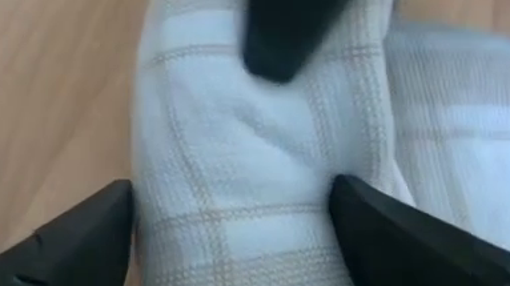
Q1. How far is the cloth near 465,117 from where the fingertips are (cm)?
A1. I'd put it at 9.0cm.

